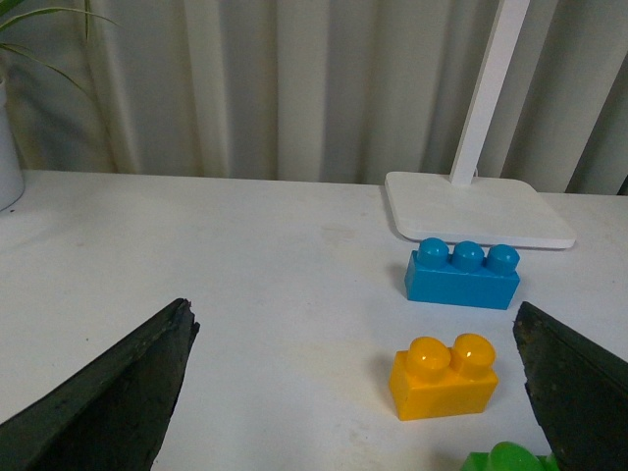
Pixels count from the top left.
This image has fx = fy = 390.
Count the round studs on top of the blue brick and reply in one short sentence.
There are three studs on the blue brick.

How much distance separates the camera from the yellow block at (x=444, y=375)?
about 25.2 centimeters

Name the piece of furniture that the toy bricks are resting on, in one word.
Table

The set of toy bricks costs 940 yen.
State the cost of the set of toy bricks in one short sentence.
The set of toy bricks costs 940 yen.

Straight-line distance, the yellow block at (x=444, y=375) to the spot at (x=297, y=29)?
about 47.7 centimeters

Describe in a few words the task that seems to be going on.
Picking up toy bricks

